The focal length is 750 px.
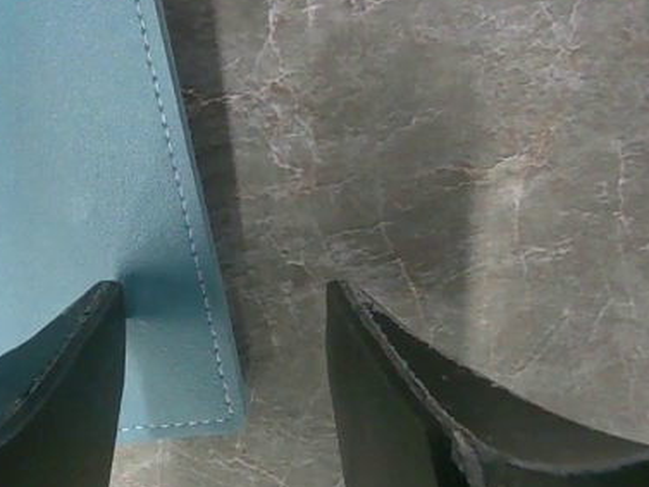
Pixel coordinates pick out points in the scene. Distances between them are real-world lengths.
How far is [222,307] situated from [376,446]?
6.1cm

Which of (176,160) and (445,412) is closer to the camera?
(445,412)

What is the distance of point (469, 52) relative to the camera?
15.1cm

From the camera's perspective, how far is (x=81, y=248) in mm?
149

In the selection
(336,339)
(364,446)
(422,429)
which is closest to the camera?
(422,429)

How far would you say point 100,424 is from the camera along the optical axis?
0.114 metres

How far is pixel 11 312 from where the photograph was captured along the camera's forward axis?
0.501 ft

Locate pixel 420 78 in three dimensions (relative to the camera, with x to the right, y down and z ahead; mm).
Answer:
(19, -33, 152)

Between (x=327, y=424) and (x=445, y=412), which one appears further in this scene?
(x=327, y=424)

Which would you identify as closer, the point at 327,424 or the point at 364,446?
the point at 364,446

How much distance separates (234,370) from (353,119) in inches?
2.29

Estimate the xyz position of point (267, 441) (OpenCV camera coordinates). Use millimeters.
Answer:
(-13, 44, 166)

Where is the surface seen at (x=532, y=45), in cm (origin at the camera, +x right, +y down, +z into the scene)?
(4.0, -3.9, 15.1)

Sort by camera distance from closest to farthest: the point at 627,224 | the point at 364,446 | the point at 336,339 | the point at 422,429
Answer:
1. the point at 422,429
2. the point at 364,446
3. the point at 336,339
4. the point at 627,224

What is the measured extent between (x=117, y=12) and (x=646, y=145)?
0.107 metres

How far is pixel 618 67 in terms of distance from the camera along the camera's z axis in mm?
151

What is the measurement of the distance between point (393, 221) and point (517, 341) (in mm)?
36

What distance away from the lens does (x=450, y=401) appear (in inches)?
3.48

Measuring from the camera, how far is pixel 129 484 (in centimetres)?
16.9

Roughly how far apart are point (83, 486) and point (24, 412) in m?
0.026

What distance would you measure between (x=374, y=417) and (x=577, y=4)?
9.5cm

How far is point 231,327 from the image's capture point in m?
0.156

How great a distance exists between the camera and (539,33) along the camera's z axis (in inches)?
5.92
